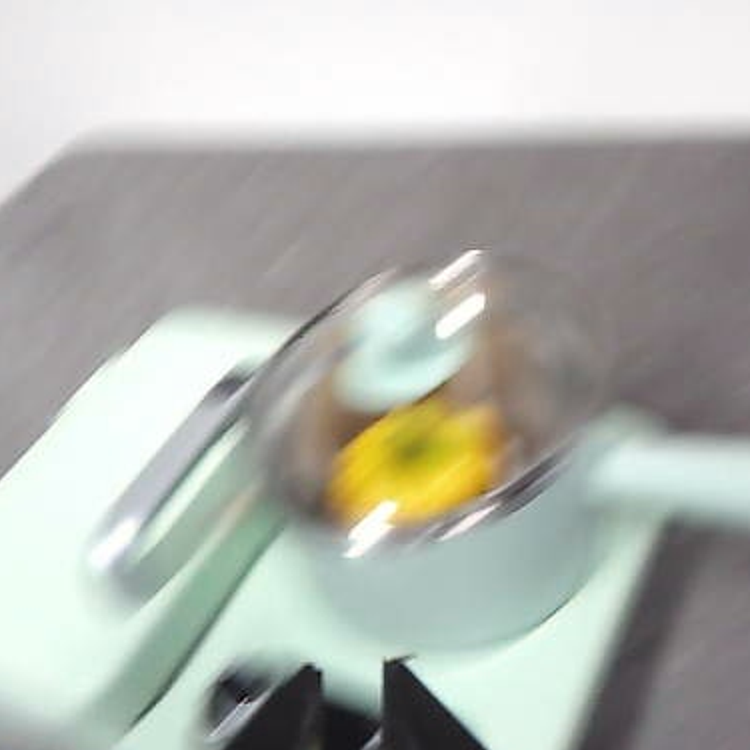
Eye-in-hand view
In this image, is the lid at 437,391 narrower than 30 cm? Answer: Yes
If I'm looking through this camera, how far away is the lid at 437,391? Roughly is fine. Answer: 0.38 m
